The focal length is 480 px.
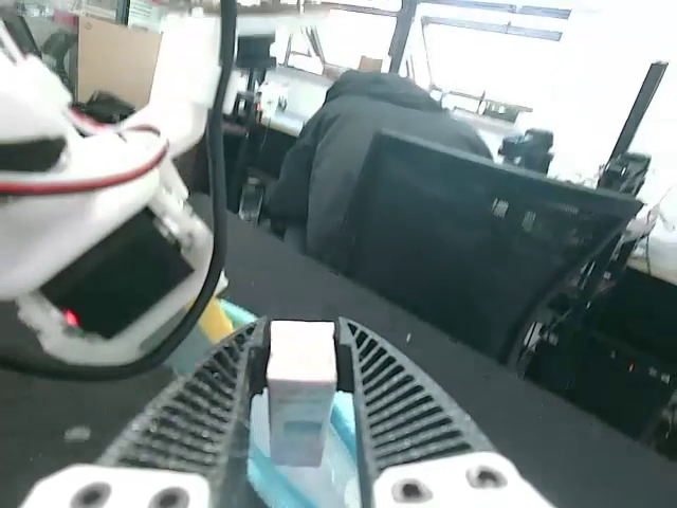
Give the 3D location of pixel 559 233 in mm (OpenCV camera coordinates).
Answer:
(310, -22, 659)

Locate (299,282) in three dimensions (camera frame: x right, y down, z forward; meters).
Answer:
(-0.037, 0.037, 0.541)

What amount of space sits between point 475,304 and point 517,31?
2.259 metres

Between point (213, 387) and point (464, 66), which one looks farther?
point (464, 66)

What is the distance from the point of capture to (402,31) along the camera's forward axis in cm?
289.0

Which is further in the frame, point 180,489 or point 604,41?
point 604,41

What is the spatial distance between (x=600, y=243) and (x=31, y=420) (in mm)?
659

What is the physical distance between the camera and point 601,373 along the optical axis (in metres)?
1.423

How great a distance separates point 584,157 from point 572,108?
0.255 meters

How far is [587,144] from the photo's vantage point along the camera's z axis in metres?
2.059

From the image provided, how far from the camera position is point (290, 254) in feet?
2.007

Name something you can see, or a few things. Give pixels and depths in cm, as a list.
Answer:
- small white eraser [302,396]: 12.1 cm

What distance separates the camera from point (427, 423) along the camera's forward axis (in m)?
0.091

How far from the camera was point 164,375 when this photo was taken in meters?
0.346

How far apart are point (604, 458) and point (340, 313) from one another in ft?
0.835

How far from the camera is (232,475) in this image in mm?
84

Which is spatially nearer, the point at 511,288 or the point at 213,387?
the point at 213,387

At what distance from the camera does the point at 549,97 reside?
2278 mm
